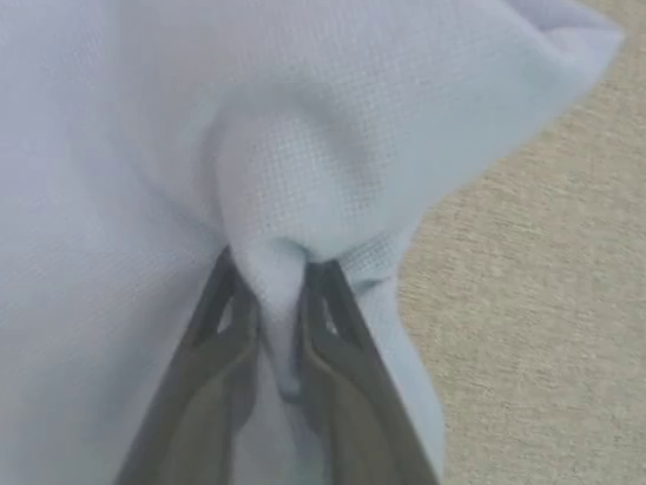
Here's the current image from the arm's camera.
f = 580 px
In the real scene, the spot at 536,353 and the spot at 643,458 are separated by 60mm, point to point.
In camera coordinates, the spot at 573,361 has a depth of 228mm.
Measured from the camera, the spot at 565,380 is 228mm away.
